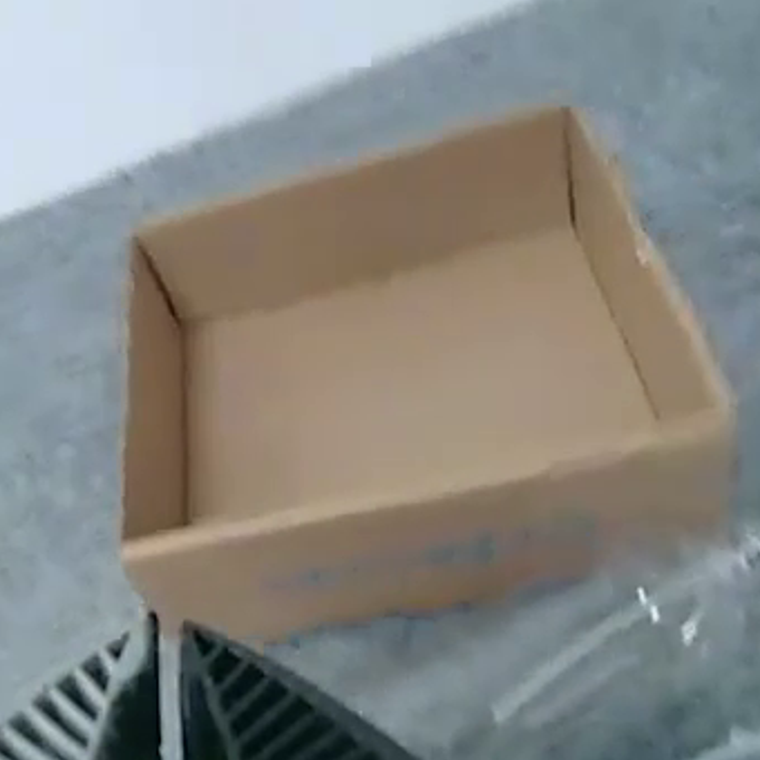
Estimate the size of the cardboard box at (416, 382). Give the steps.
Actual size ≈ 18.4 cm
Edge pixels: (124, 468), (686, 304)
Size in pixels = √((686 - 124)² + (468 - 304)²) = 585 px
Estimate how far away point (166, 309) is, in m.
0.423
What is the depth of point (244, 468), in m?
0.382
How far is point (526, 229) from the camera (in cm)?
40.2
